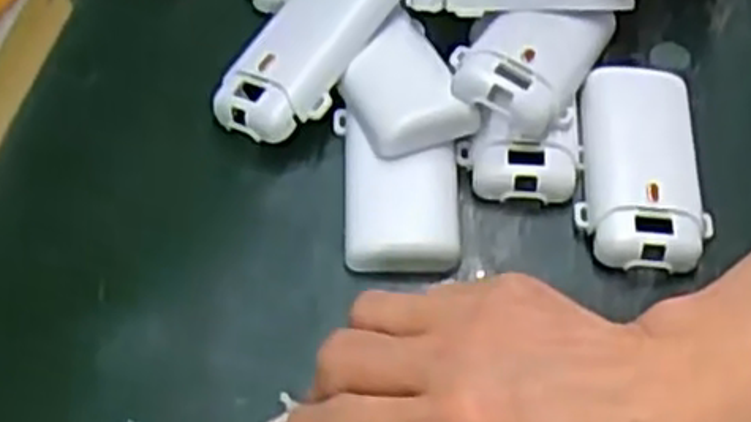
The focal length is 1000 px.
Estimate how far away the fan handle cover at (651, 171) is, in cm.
39.2
